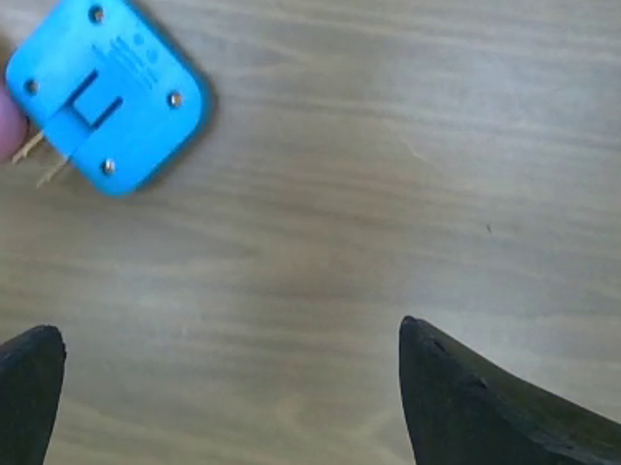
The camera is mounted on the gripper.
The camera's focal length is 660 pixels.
In the unaltered camera image, is the blue plug to the right or left of the gripper?
Left.

Are both of these false from the camera's view: 'the blue plug is right of the gripper' and 'the gripper is left of the blue plug'?
Yes.

